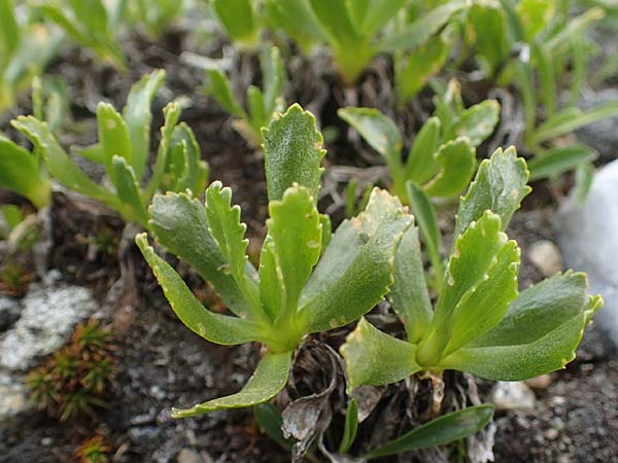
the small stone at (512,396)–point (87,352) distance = 8 cm
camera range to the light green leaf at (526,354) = 15 cm
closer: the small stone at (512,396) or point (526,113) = the small stone at (512,396)
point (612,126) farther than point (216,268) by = 8 cm
